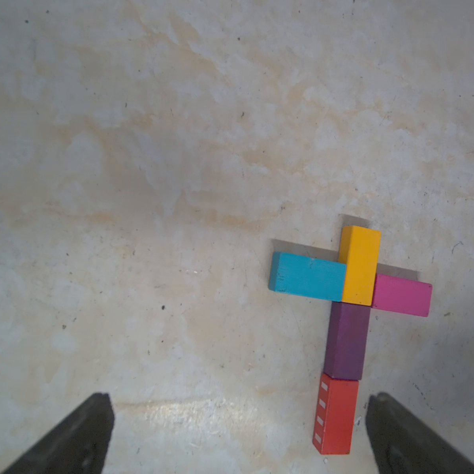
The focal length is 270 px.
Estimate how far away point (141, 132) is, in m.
0.193
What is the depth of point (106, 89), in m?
0.188
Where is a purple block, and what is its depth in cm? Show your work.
Position in the image: (347, 341)
Opposite edges: (327, 339), (365, 344)
Size in the image = √((365 − 327)² + (344 − 339)²) = 38 px
Physical size ≈ 3.1 cm
Depth = focal length × physical size ÷ size in the image = 270 × 3.1 ÷ 38 = 22.0 cm
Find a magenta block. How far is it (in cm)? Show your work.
Position in the image: (403, 294)
Opposite edges: (399, 312), (405, 278)
Size in the image = √((405 − 399)² + (312 − 278)²) = 35 px
Physical size ≈ 2.8 cm
Depth = focal length × physical size ÷ size in the image = 270 × 2.8 ÷ 35 = 21.6 cm
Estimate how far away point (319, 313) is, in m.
0.226
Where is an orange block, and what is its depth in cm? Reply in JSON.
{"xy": [360, 265], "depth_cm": 21.9}
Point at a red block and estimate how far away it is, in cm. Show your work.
Position in the image: (335, 414)
Opposite edges: (316, 413), (354, 418)
Size in the image = √((354 − 316)² + (418 − 413)²) = 38 px
Physical size ≈ 3.1 cm
Depth = focal length × physical size ÷ size in the image = 270 × 3.1 ÷ 38 = 22.0 cm
